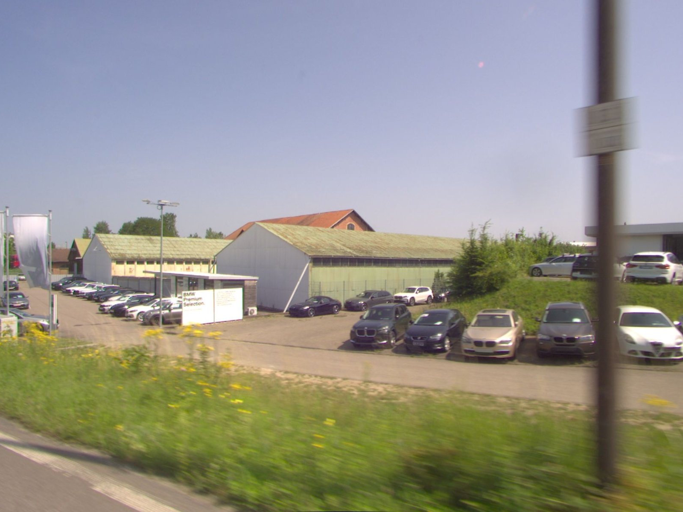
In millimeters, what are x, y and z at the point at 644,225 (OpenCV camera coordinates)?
(36708, -3521, 51090)

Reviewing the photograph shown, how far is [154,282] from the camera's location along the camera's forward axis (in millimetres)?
53036

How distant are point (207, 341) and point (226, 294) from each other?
7.74 m

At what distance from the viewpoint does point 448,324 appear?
17.0 m

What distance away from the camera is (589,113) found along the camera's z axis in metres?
2.19

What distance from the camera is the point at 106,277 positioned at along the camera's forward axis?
6109 cm

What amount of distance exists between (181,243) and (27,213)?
5222 cm

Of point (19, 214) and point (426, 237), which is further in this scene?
point (426, 237)

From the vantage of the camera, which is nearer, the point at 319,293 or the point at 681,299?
the point at 681,299

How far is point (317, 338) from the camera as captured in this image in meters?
20.6

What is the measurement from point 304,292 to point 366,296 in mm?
5150

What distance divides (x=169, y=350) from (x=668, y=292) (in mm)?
21611

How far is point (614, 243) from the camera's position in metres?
2.11

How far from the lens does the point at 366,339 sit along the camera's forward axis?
692 inches

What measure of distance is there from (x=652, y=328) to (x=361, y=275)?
2540cm

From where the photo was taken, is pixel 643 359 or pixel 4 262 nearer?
pixel 643 359

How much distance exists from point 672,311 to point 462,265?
10385mm

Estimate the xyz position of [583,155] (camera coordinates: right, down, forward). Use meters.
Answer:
(1.21, -0.48, 2.11)

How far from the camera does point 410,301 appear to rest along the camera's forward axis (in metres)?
36.8

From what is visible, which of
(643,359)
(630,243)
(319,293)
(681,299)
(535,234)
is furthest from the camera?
(535,234)

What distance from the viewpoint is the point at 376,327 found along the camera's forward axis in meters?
17.4

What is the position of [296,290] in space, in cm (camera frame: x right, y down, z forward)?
(-380, 279, 3526)

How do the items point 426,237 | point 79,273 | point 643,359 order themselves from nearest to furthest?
point 643,359 → point 426,237 → point 79,273
